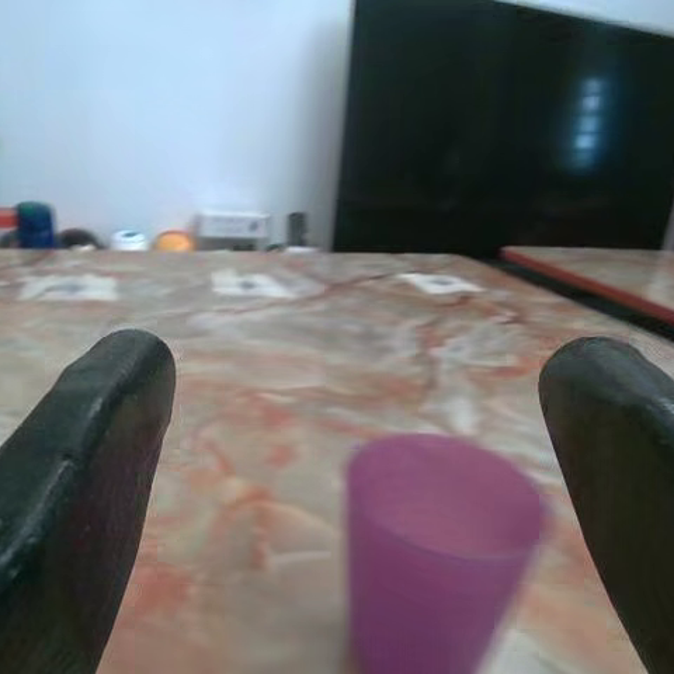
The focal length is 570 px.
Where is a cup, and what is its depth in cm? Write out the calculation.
Pixel: (434, 555)
Opposite edges: (348, 553), (532, 553)
Size in the image = 532 - 348 = 184 px
Real size ≈ 6.0 cm
Distance from the camera = focal length * real size / size in the image = 570 * 6.0 / 184 = 18.6 cm
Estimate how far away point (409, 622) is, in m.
0.19
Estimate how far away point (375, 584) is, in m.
0.19
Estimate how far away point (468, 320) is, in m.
0.68
